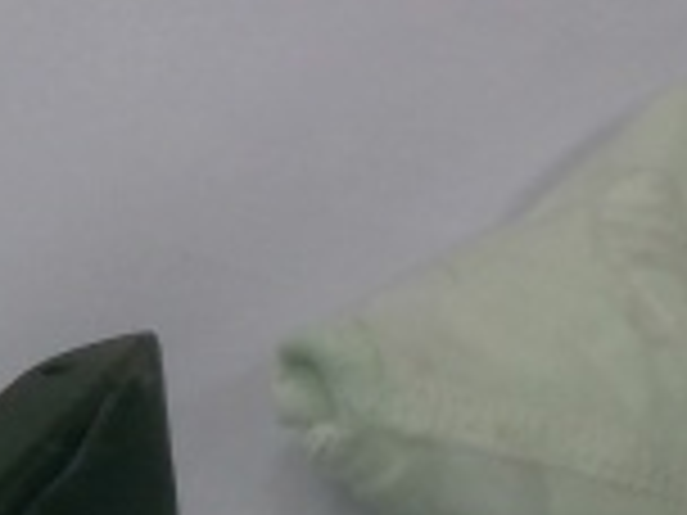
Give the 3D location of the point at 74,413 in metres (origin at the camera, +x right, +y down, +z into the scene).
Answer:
(-0.022, 0.013, 0.083)

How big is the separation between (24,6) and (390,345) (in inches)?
5.14

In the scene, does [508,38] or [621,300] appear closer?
[621,300]

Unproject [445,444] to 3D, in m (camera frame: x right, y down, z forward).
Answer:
(0.014, 0.026, 0.133)

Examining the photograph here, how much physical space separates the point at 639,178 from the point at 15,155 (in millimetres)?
117

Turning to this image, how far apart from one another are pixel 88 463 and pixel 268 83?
0.454 feet

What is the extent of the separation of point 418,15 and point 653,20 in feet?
0.173

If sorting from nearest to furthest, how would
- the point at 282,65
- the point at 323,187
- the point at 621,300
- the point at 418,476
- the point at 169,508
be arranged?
1. the point at 169,508
2. the point at 418,476
3. the point at 621,300
4. the point at 323,187
5. the point at 282,65

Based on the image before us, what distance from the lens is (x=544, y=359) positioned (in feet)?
0.474

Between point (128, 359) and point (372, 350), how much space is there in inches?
2.22

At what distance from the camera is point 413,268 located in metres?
0.176

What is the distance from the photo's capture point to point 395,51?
215mm

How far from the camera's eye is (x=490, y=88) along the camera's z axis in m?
0.207

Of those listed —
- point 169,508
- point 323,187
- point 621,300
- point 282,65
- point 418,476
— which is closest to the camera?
point 169,508

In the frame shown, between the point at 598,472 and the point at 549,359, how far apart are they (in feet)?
0.066

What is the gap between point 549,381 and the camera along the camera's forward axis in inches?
5.56

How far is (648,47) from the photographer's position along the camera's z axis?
21.1 cm

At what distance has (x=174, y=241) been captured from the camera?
0.182m

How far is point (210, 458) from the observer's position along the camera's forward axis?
15.3 centimetres

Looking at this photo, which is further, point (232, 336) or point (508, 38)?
point (508, 38)

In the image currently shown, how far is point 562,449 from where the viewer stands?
0.132 metres

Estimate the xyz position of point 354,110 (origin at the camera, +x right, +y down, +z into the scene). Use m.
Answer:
(0.003, -0.030, 0.203)
